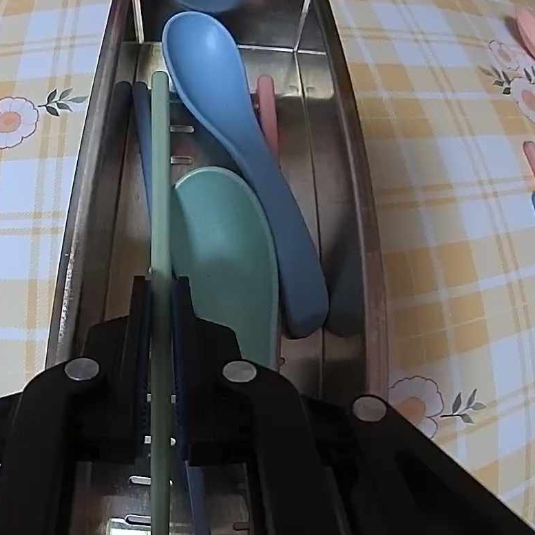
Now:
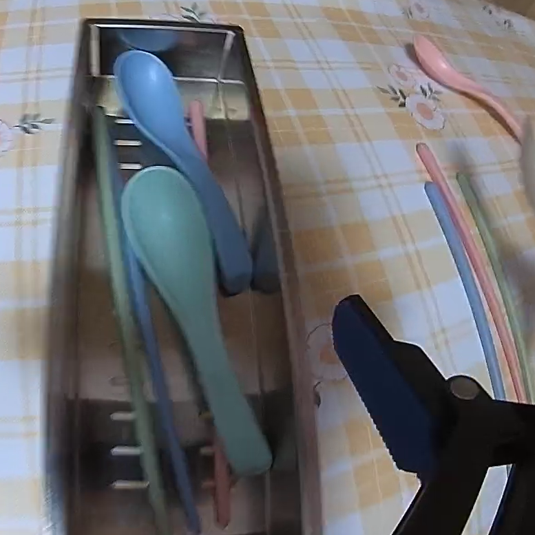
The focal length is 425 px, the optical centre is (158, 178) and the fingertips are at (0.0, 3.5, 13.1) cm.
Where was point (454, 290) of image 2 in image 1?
out of view
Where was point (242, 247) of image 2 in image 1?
[317, 274]
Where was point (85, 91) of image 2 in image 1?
[126, 61]
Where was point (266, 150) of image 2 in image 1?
[355, 140]
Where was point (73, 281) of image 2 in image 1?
[91, 308]
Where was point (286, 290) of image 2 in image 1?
[370, 332]
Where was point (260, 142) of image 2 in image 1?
[348, 129]
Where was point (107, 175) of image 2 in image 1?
[148, 171]
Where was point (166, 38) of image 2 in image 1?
out of view
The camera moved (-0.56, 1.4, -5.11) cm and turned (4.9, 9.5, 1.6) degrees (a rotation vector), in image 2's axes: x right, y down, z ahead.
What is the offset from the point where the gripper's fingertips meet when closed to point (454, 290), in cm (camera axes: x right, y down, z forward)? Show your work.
In image 1: out of view, so can't triangulate
Depth ≈ 20.0 cm
Right of the camera ≈ 17.5 cm
Down from the camera ≈ 6.6 cm
Offset = (right, down, depth) - fingertips = (17.5, 6.6, 20.0) - (0.0, 3.5, 13.1) = (17.5, 3.1, 6.9) cm
Between the fingers? no
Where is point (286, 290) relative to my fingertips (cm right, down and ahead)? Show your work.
In image 1: (370, 332)
Lens distortion: too large to triangulate
Depth ≈ 15.7 cm
Right of the camera ≈ 5.0 cm
Down from the camera ≈ 4.4 cm
Offset = (right, down, depth) - fingertips = (5.0, 4.4, 15.7) - (0.0, 3.5, 13.1) = (5.0, 0.9, 2.6) cm
Between the fingers? no
